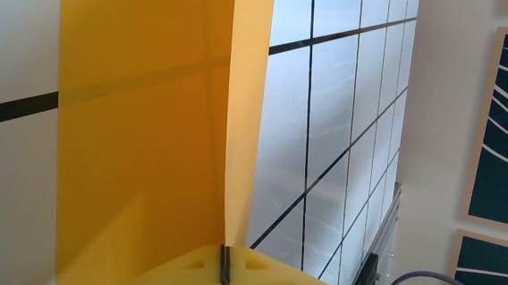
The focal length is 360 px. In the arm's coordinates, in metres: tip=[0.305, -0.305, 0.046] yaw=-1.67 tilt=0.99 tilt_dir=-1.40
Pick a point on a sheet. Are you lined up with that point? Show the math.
Sheet: pixel (141, 151)
Going straight down, the gripper lands at: (130, 226)
Gap right in the image ~ 0.006 m
Gap up in the image ~ 0.024 m
Image right, in the arm's axes = (cos(yaw), sin(yaw)) = (cos(-1.67), sin(-1.67)) = (-0.099, -0.995)
Image up, in the arm's axes = (-sin(yaw), cos(yaw)) = (0.995, -0.099)
Move = gap right * image right + gap up * image up = 0.006 * (-0.099, -0.995) + 0.024 * (0.995, -0.099) = (0.023, -0.008) m
Goal = tip + move = (0.305, -0.305) + (0.023, -0.008) = (0.328, -0.313) m
Distance to move = sqrt(0.023**2 + (-0.008)**2) = 0.024 m
Lined up (within 0.02 m)? 0.024 >= 0.02, so no
